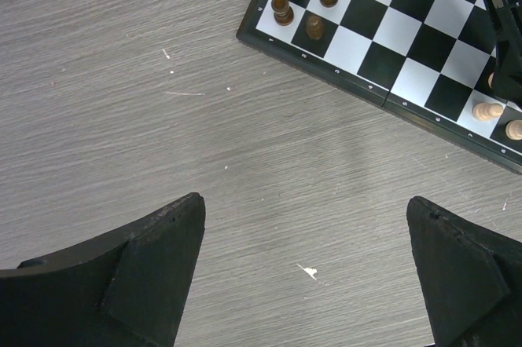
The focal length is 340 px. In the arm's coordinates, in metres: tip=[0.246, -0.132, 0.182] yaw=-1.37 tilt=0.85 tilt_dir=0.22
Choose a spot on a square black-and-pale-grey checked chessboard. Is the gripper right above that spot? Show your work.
Square black-and-pale-grey checked chessboard: at (404, 50)
Spot straight below the gripper: (312, 175)
Gap right in the image: about 0.079 m
Gap up in the image: about 0.108 m
Image right, in the arm's axes = (cos(yaw), sin(yaw)) = (cos(-1.37), sin(-1.37)) = (0.199, -0.980)
Image up, in the arm's axes = (-sin(yaw), cos(yaw)) = (0.980, 0.199)
Move = gap right * image right + gap up * image up = 0.079 * (0.199, -0.980) + 0.108 * (0.980, 0.199) = (0.122, -0.056) m
New position = tip + move = (0.246, -0.132) + (0.122, -0.056) = (0.368, -0.188) m
Distance to move = sqrt(0.122^2 + (-0.056)^2) = 0.134 m
Lined up (within 0.02 m)? 0.134 >= 0.02, so no
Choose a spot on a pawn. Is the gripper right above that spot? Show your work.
Pawn: at (520, 129)
Spot straight below the gripper: (312, 175)
Gap right in the image: about 0.173 m
Gap up in the image: about 0.040 m
Image right, in the arm's axes = (cos(yaw), sin(yaw)) = (cos(-1.37), sin(-1.37)) = (0.199, -0.980)
Image up, in the arm's axes = (-sin(yaw), cos(yaw)) = (0.980, 0.199)
Move = gap right * image right + gap up * image up = 0.173 * (0.199, -0.980) + 0.040 * (0.980, 0.199) = (0.074, -0.162) m
New position = tip + move = (0.246, -0.132) + (0.074, -0.162) = (0.320, -0.294) m
Distance to move = sqrt(0.074^2 + (-0.162)^2) = 0.178 m
Lined up (within 0.02 m)? 0.178 >= 0.02, so no
